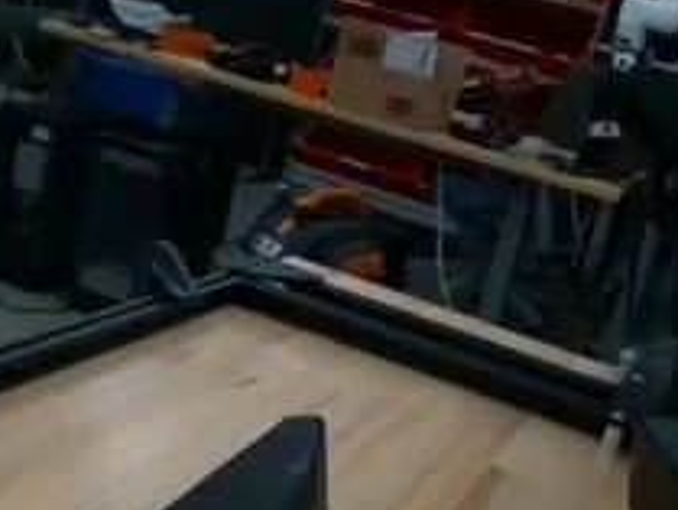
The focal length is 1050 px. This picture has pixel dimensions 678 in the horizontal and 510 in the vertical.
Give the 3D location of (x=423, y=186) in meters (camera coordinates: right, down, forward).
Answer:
(0.311, -0.244, 3.818)

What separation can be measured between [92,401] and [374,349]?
25.8 centimetres

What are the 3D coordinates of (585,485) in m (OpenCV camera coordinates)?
(0.157, 0.146, 0.655)

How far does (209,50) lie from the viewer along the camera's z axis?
319.7 centimetres

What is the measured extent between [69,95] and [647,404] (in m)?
3.04

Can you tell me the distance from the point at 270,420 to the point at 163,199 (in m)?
2.44

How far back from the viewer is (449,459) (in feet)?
2.11

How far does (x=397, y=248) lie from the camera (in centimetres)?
270.9

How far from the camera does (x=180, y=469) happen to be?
555 millimetres

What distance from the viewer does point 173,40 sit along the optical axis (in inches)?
126.90

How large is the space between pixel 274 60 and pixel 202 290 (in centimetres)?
244.6

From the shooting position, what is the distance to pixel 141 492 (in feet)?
1.72

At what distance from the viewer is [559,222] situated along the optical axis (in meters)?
3.30

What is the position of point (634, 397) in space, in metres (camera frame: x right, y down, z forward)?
(0.212, 0.102, 0.739)

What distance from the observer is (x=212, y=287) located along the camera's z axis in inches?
31.98

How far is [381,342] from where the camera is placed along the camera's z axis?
0.80m

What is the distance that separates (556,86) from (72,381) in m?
2.79
